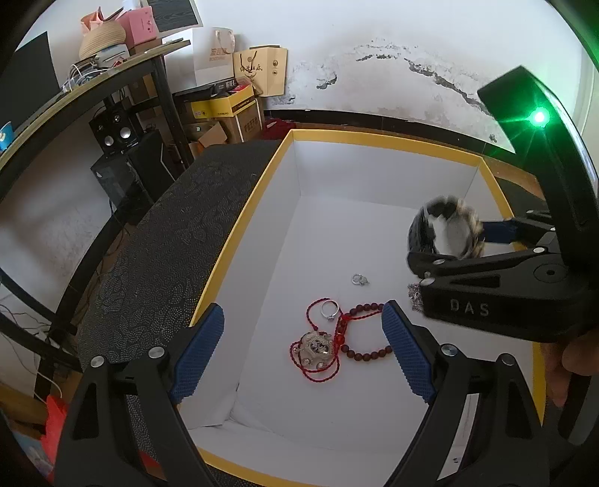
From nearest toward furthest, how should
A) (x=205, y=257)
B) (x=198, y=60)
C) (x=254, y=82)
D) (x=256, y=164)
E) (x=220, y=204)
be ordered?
(x=205, y=257) → (x=220, y=204) → (x=256, y=164) → (x=198, y=60) → (x=254, y=82)

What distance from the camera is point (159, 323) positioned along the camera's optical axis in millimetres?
223

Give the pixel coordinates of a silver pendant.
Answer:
[316,347]

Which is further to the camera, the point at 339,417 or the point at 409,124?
the point at 409,124

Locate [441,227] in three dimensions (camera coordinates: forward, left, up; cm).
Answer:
(16.5, -11.7, 1.3)

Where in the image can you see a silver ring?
(330,309)

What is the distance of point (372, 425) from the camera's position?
5.88 inches

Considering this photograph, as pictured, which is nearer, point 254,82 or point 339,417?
point 339,417

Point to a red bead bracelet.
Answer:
(365, 339)

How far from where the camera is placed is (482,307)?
74 millimetres

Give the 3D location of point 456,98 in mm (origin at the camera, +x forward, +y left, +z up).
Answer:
(998, -999, 928)

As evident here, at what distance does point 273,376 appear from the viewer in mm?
187

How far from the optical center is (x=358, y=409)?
0.161 metres

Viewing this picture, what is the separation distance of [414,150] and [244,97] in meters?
1.122

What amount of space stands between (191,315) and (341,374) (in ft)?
0.565

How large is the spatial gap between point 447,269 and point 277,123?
4.658 feet

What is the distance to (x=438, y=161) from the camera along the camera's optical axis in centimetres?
22.3

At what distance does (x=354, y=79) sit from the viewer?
1151 millimetres

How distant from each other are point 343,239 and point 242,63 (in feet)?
4.744

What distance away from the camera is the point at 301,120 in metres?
1.476
